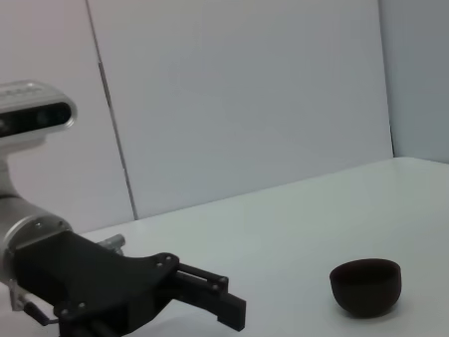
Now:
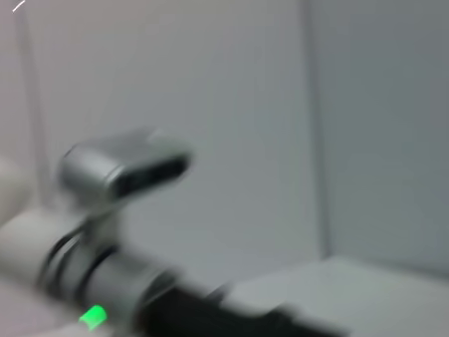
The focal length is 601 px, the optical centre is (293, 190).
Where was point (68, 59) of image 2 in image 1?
out of view
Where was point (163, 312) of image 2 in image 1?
moved
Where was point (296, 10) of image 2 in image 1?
out of view
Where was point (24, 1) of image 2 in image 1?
out of view
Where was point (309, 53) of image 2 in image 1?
out of view
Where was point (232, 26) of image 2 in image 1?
out of view
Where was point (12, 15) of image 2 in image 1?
out of view
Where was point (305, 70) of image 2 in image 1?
out of view
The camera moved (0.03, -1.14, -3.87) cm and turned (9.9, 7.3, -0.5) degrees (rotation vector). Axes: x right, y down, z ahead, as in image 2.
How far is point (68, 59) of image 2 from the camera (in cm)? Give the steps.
In image 1: out of view, so can't triangulate
Depth by eye ≈ 77.0 cm
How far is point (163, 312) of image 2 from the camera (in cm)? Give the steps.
In image 1: it moved, so can't triangulate
Depth by eye ≈ 39.6 cm
